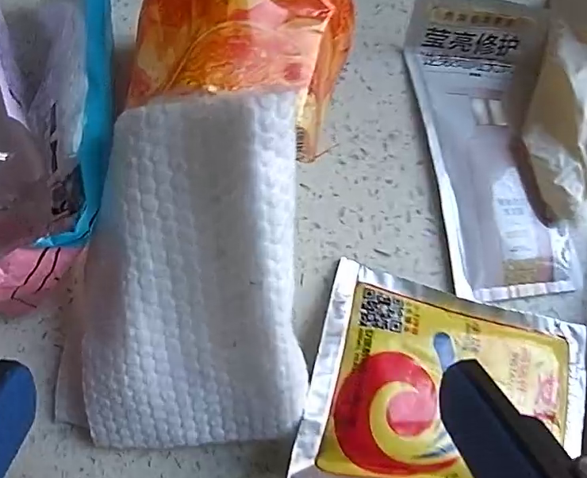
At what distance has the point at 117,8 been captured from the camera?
16.9cm

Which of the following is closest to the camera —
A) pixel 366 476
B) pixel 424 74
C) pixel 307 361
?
pixel 366 476

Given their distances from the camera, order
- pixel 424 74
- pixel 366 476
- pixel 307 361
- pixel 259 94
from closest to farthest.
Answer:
1. pixel 259 94
2. pixel 366 476
3. pixel 307 361
4. pixel 424 74

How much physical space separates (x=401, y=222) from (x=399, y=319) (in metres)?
0.03

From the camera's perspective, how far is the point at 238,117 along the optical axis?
0.09 metres

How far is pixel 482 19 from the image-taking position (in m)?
0.16

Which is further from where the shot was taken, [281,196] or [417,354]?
[417,354]

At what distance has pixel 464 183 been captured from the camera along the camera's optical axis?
16.4cm

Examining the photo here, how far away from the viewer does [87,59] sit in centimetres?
11.8

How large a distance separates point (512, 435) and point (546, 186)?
108mm

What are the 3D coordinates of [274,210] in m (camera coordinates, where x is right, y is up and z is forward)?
(-0.004, 0.006, 0.100)

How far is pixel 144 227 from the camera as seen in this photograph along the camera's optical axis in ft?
0.34

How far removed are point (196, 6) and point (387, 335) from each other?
104 millimetres

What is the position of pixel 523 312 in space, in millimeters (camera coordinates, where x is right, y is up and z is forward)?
(82, -26, 156)

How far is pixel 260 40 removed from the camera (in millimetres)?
101

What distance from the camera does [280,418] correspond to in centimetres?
12.2

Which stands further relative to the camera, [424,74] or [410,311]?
[424,74]

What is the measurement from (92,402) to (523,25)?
203 mm

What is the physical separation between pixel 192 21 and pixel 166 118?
0.03 metres

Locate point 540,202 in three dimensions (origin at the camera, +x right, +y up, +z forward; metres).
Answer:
(0.094, 0.013, 0.166)

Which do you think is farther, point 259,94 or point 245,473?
point 245,473

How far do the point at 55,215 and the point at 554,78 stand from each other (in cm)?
17.6

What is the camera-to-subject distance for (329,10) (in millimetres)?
111
